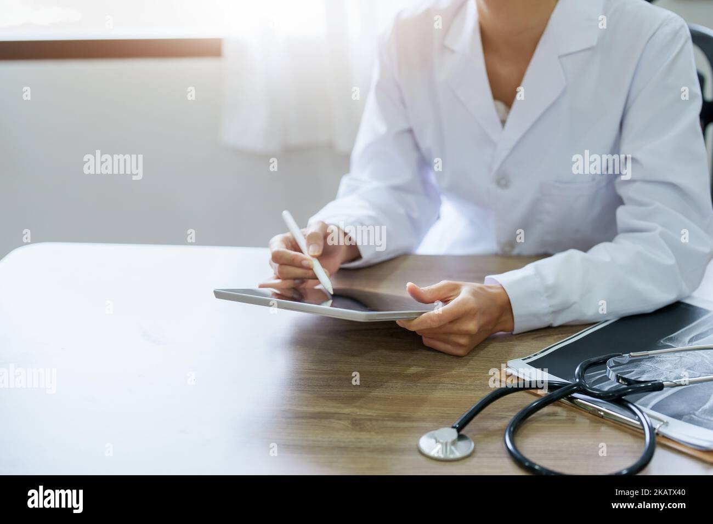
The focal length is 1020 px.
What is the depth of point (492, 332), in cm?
103.7
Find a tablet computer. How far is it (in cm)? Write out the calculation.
Location: (333, 303)
Edge pixels: (213, 292), (431, 309)
Size in the image = √((431 − 213)² + (309 − 292)²) = 219 px
Real size ≈ 22.2 cm
Depth = focal length × real size / size in the image = 1020 × 22.2 / 219 = 103.4 cm
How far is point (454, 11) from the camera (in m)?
1.368
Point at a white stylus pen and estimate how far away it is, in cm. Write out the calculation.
Location: (304, 250)
Edge pixels: (283, 211), (332, 294)
Size in the image = √((332 − 283)² + (294 − 211)²) = 96 px
Real size ≈ 11.1 cm
Depth = focal length × real size / size in the image = 1020 × 11.1 / 96 = 117.9 cm
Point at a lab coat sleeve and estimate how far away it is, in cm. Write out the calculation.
Location: (384, 175)
Edge pixels: (380, 260), (391, 31)
Size in the image = √((391 − 380)² + (260 − 31)²) = 229 px
Real size ≈ 31.4 cm
Depth = focal length × real size / size in the image = 1020 × 31.4 / 229 = 139.9 cm
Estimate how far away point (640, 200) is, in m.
1.176
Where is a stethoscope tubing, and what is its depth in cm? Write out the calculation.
Location: (561, 394)
Edge pixels: (453, 424), (642, 411)
Size in the image = √((642 − 453)² + (424 − 411)²) = 189 px
Real size ≈ 16.3 cm
Depth = focal length × real size / size in the image = 1020 × 16.3 / 189 = 88.0 cm
